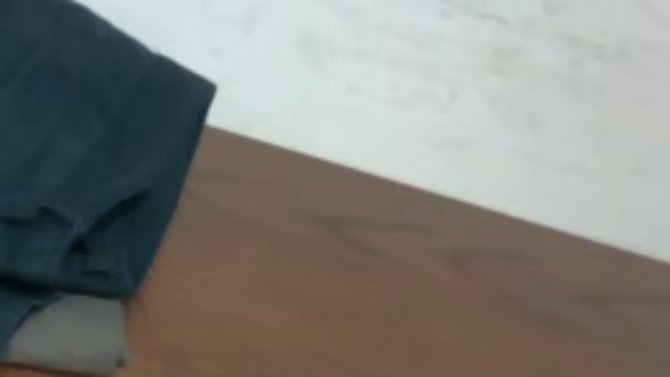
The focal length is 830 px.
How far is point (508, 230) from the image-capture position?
0.676 metres

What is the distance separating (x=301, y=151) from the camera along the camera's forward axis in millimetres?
641

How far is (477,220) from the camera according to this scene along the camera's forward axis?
66.8 cm

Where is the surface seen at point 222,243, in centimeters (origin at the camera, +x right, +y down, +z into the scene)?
(-6.6, 3.2, 48.0)

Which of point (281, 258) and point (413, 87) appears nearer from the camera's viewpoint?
point (281, 258)

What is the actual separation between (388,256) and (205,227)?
0.131m

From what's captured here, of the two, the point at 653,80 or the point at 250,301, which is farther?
the point at 653,80

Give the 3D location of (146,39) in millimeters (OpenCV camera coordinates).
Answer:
(-133, -105, 577)

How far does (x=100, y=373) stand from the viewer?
1.113ft

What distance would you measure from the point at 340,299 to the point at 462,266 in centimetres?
13.2

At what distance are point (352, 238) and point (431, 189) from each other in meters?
0.140

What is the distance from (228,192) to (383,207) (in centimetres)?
13.0

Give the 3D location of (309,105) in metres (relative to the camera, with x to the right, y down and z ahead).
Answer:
(-0.021, -0.060, 0.623)

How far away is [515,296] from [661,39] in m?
0.216

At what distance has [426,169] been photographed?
666 mm

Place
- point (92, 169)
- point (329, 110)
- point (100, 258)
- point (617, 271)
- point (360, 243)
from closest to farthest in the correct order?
point (100, 258) < point (92, 169) < point (360, 243) < point (329, 110) < point (617, 271)

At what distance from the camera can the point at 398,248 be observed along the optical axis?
1.878 ft

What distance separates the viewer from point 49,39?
0.465 m

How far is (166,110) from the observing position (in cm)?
46.5

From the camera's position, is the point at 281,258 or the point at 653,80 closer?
the point at 281,258

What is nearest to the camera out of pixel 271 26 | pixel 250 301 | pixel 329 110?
pixel 250 301

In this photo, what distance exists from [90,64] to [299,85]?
0.609 ft

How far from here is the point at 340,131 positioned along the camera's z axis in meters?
0.638
